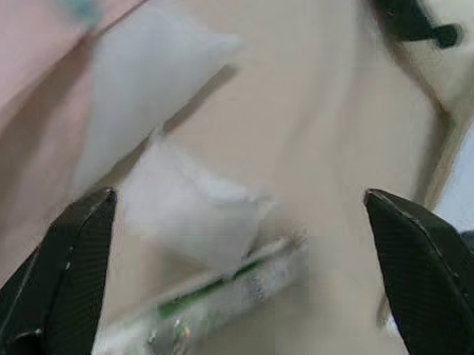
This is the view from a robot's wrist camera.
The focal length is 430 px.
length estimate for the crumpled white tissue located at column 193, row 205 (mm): 97
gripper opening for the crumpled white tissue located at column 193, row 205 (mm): 63
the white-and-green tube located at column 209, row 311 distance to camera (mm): 259
